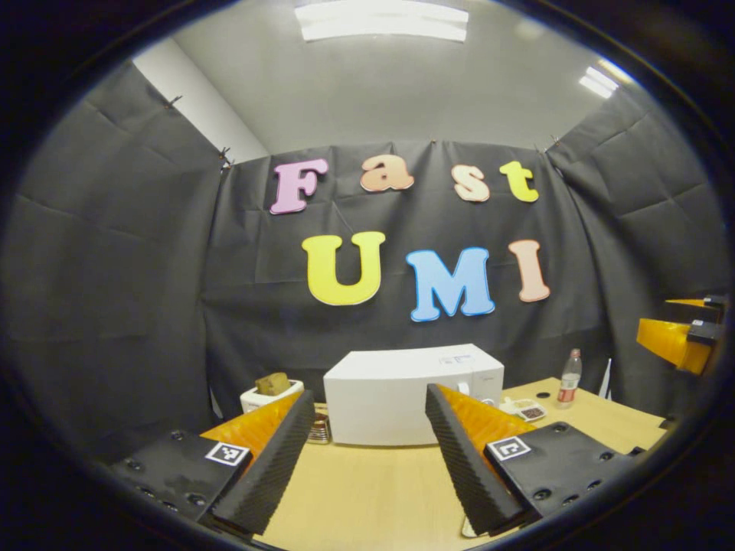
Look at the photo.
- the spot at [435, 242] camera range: 1040 millimetres
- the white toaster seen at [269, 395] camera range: 614 millimetres
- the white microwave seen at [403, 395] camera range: 517 millimetres
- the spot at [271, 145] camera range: 2586 millimetres
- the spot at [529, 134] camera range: 1882 millimetres
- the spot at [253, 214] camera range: 1120 millimetres
